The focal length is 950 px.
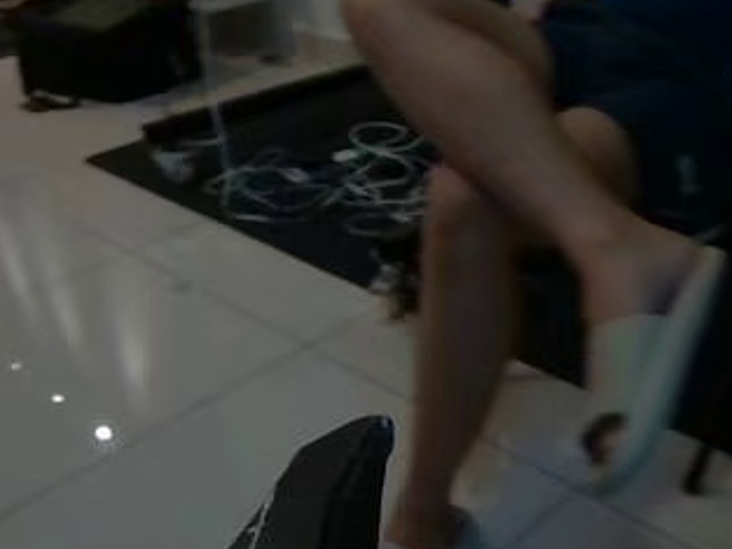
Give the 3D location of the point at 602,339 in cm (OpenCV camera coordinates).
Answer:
(19.8, 5.4, 78.0)

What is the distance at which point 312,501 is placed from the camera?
9.0 centimetres

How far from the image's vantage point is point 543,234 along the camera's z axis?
87.5cm

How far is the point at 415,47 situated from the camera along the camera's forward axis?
93.9cm

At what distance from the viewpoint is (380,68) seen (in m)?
0.97

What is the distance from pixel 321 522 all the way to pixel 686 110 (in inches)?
39.36

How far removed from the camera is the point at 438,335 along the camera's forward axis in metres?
0.98

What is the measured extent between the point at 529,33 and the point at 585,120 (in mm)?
145

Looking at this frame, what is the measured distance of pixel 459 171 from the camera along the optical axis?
92.6 centimetres

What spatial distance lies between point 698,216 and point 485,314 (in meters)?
0.27

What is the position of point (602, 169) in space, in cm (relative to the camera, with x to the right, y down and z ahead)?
(23.7, -10.6, 93.9)

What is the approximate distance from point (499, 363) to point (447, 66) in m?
0.31

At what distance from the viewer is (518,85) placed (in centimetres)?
90.9

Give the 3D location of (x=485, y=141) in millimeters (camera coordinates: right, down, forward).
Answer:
(113, -126, 896)

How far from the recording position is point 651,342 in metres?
0.75

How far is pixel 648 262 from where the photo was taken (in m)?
0.80
